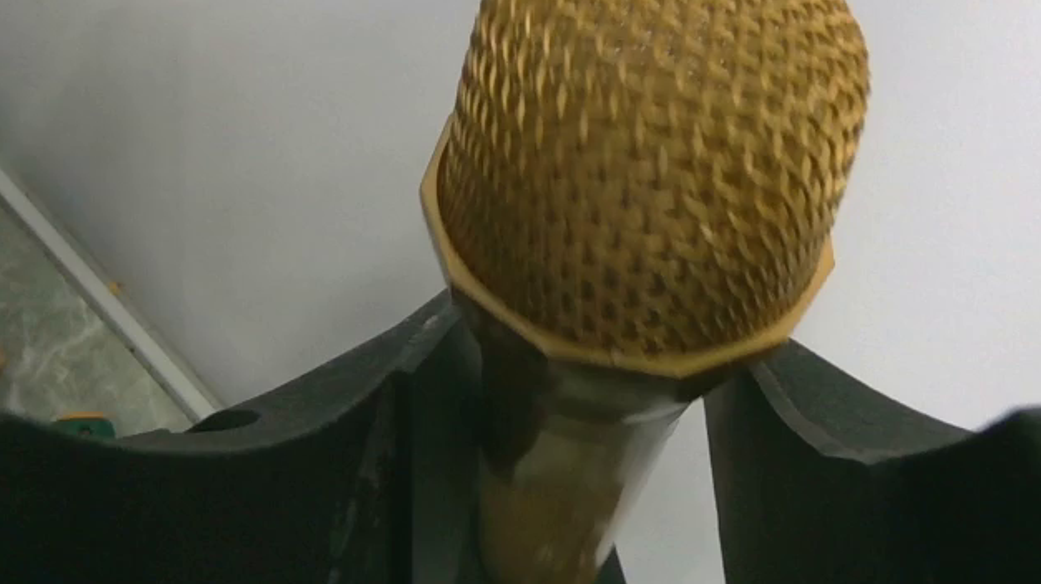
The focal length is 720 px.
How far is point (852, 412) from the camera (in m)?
0.075
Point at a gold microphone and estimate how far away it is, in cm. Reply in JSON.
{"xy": [635, 183], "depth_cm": 7.7}
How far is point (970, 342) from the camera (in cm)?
27.5
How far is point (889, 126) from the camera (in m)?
0.257
